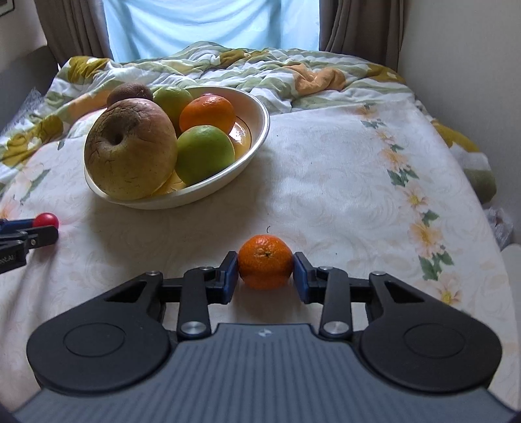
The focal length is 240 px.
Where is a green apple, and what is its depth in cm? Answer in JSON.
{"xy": [205, 154], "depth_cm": 17.8}
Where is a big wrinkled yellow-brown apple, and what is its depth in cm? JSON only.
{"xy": [130, 149], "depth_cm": 12.7}
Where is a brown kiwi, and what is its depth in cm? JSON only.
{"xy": [129, 91], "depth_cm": 21.3}
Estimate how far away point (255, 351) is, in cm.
4.9
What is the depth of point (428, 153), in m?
0.229
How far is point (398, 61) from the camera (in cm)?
96.5
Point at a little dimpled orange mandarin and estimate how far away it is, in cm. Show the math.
Position in the image: (264, 262)
Edges: (264, 234), (267, 290)
Apparent size = sqrt((267 - 264)^2 + (290 - 234)^2) = 56 px
Real size: about 3.0 cm
Depth = focal length * real size / apparent size = 240 * 3.0 / 56 = 12.9 cm
